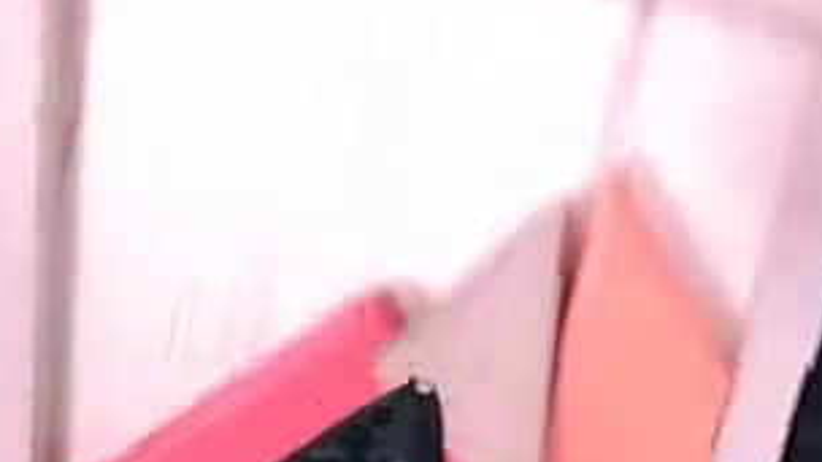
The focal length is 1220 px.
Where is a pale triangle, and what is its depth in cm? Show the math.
Location: (479, 344)
Edge pixels: (380, 356), (549, 372)
Size in the image = √((549 - 380)² + (372 - 356)²) = 170 px
Actual size ≈ 2.6 cm
Distance from the camera = focal length · actual size / size in the image = 1220 · 2.6 / 170 = 18.7 cm
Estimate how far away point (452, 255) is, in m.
0.182
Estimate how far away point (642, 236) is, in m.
0.179
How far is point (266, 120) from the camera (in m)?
0.176
